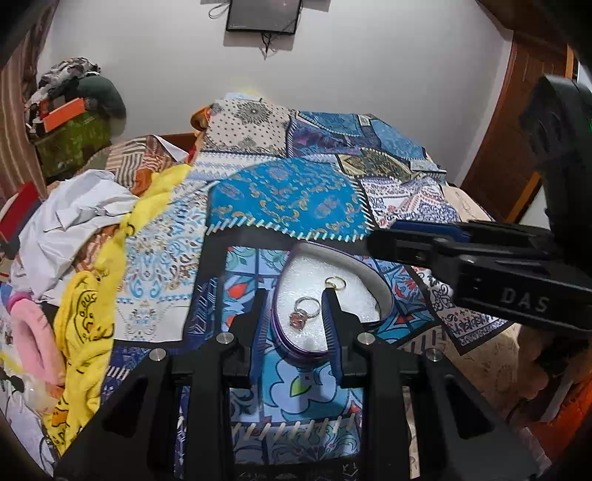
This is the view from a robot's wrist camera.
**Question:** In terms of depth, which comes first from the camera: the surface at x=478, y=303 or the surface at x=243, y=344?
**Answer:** Looks like the surface at x=478, y=303.

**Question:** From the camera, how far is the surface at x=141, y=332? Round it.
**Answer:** Its depth is about 0.18m.

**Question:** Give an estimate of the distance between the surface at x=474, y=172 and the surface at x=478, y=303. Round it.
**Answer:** approx 2.40m

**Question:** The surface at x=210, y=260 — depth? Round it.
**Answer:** 0.22m.

